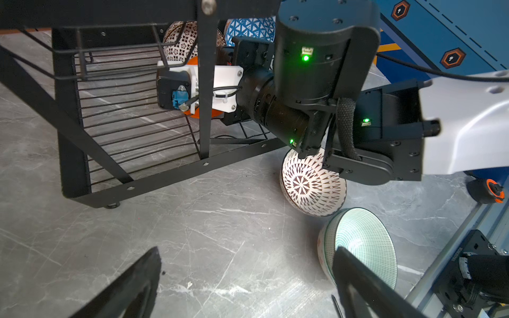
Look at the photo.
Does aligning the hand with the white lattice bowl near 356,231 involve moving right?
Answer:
Yes.
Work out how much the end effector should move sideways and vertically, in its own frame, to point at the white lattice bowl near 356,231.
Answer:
Right 0.181 m, then down 0.148 m.
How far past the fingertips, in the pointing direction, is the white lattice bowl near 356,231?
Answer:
Approximately 0.146 m.
